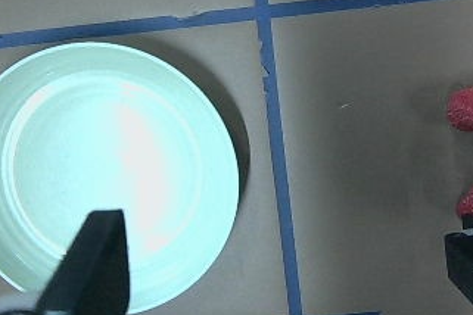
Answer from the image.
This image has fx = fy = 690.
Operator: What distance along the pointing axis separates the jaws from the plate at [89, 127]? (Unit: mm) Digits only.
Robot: 321
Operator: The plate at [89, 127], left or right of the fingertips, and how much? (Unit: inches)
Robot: 6.2 left
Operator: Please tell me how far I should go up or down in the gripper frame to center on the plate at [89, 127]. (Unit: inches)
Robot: 3.1 down
